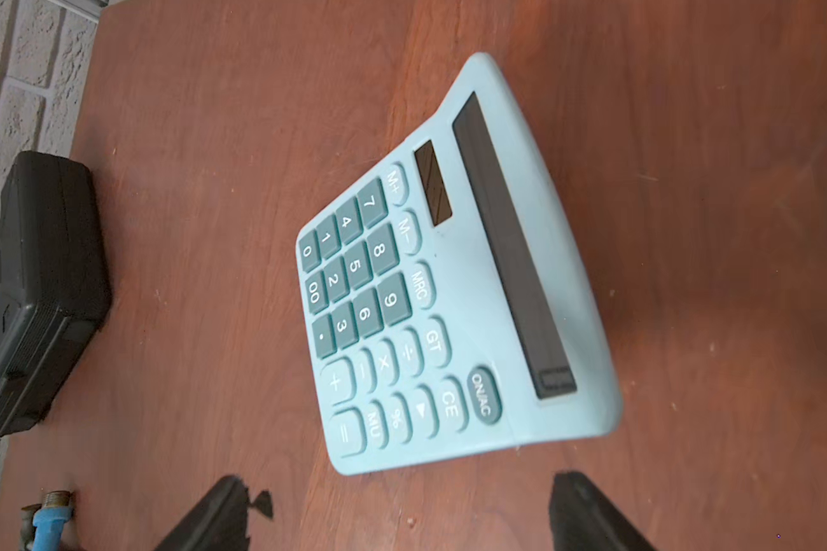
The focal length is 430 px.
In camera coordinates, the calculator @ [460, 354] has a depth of 15 centimetres.
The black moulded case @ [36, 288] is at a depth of 36 centimetres.
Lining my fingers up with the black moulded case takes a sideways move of 31 centimetres to the left.
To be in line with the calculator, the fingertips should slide 2 centimetres to the right.
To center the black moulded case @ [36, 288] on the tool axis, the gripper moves 31 centimetres to the left and 10 centimetres down.
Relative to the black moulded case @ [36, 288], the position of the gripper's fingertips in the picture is lower.
